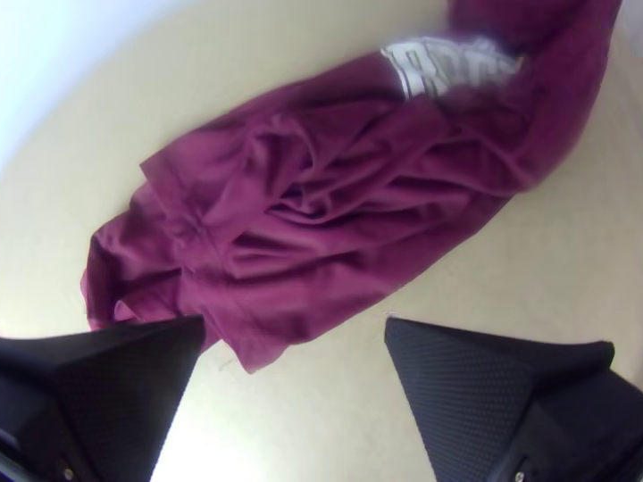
How far back from the lens is point (309, 171)? Use a full sentence. -> The camera sees point (309, 171) at a depth of 19.1 centimetres.
Camera-to-point (226, 270) range? Use a full sentence. -> Point (226, 270) has a depth from the camera of 21.0 centimetres.
Is point (384, 271) out past 30 centimetres from the camera? -> No.
Where along the depth axis is point (241, 470), counting from the camera? Use a full sentence. -> In camera coordinates, point (241, 470) has a depth of 20.3 centimetres.
As seen in the photo, which lies farther from the camera: point (280, 49) or point (397, 385)? Use a full sentence. -> Between point (280, 49) and point (397, 385), the object deeper in the scene is point (280, 49).
How far is point (272, 181) from me, looking through this camera? Use a full sentence. -> From the lens, point (272, 181) is about 19.6 centimetres away.
Please give distance of point (241, 470) from point (226, 270). Use a full sentence. -> As the crow flies, point (241, 470) to point (226, 270) is 17.5 centimetres.
How far apart, point to point, are point (397, 385) and point (272, 181)? Use a full sentence. -> The 3D distance between point (397, 385) and point (272, 181) comes to 17.3 centimetres.
